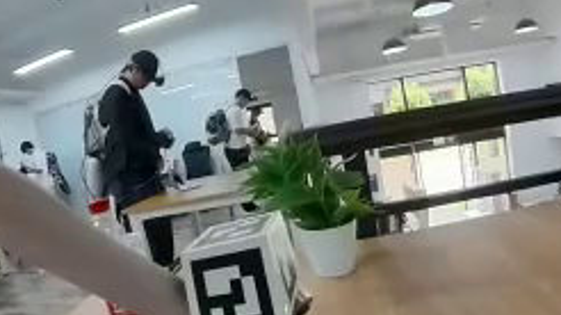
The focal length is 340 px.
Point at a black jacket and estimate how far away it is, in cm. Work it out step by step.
Position in the image: (131, 156)
Opposite edges: (126, 85), (134, 182)
Size in the image = √((134 - 126)² + (182 - 85)²) = 97 px
Physical size ≈ 70.7 cm
Distance = focal length × physical size / size in the image = 340 × 70.7 / 97 = 247.8 cm
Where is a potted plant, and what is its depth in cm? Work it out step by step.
Position in the image: (293, 179)
Opposite edges: (274, 147), (355, 246)
Size in the image = √((355 - 274)² + (246 - 147)²) = 128 px
Physical size ≈ 22.6 cm
Distance = focal length × physical size / size in the image = 340 × 22.6 / 128 = 60.0 cm
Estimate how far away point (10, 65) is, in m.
5.678
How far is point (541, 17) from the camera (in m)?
5.887
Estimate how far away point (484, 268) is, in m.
0.506
